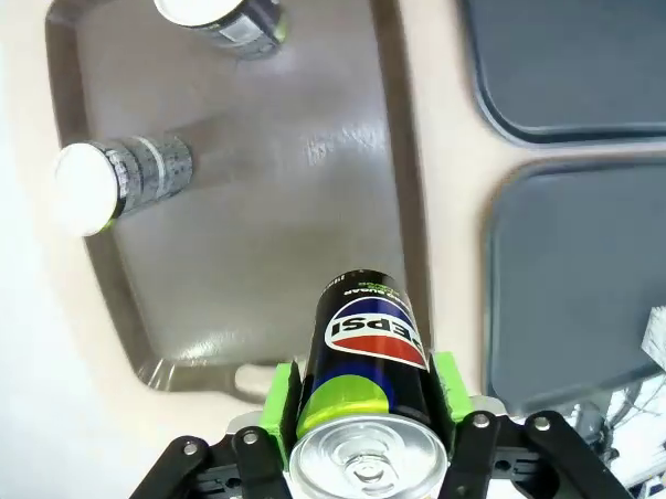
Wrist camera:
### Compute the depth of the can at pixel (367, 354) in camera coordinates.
approximately 0.128 metres

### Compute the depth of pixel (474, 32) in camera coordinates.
approximately 0.261 metres

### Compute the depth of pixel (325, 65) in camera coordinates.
approximately 0.276 metres

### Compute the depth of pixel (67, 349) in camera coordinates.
approximately 0.382 metres

